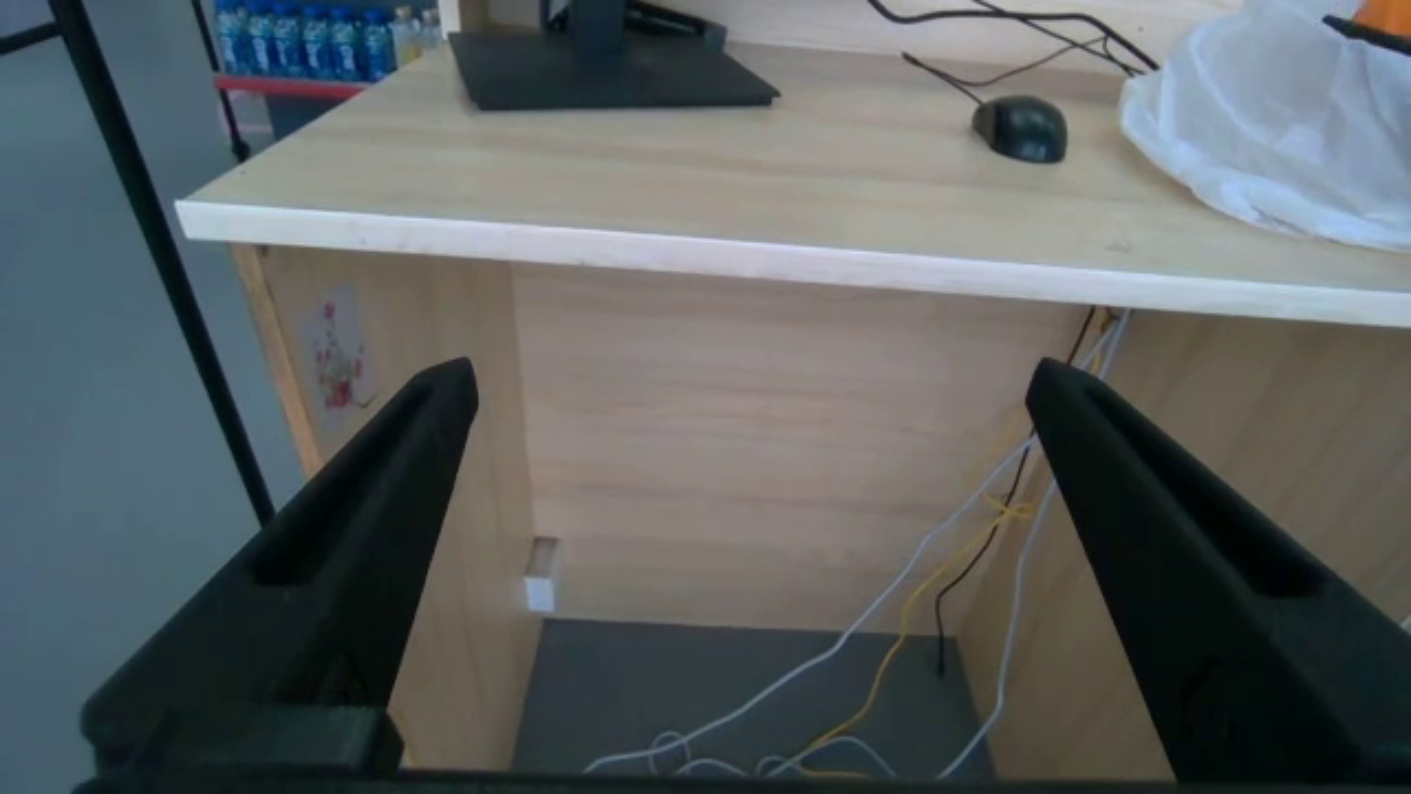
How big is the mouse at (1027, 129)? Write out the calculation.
Real size ≈ 6.1 cm
Edge pixels: (975, 129), (1065, 129)
Size in pixels = 1065 − 975 = 90 px
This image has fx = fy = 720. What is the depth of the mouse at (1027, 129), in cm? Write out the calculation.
Distance = focal length × real size ÷ size in pixels = 720 × 6.1 ÷ 90 = 48.8 cm
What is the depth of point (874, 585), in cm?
121.1
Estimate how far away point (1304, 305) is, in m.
0.369
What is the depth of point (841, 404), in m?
0.976
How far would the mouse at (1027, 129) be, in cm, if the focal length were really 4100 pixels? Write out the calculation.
Distance = focal length × real size ÷ size in pixels = 4100 × 6.1 ÷ 90 = 277.9 cm
